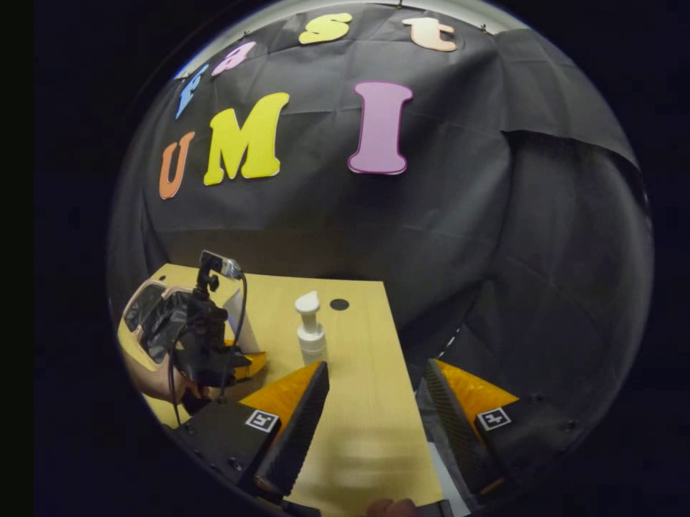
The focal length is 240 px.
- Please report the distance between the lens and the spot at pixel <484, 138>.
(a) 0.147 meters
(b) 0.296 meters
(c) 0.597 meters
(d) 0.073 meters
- c
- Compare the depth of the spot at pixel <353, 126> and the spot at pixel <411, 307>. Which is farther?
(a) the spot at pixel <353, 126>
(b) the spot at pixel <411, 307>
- b
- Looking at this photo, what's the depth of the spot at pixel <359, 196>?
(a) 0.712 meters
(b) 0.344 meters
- a
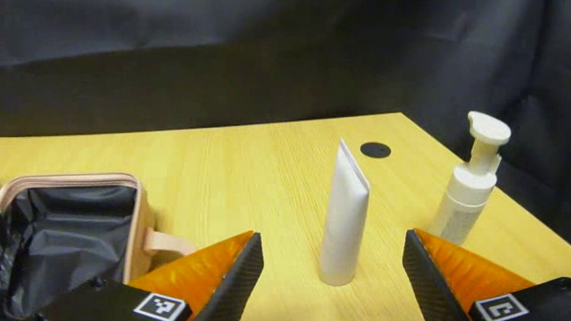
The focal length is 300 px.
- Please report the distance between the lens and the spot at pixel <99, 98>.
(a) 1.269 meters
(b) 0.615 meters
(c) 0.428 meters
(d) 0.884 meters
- c
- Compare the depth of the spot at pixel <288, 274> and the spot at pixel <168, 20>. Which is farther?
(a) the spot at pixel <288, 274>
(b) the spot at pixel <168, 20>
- b
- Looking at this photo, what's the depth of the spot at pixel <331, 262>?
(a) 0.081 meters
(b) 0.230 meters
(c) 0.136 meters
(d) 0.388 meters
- b
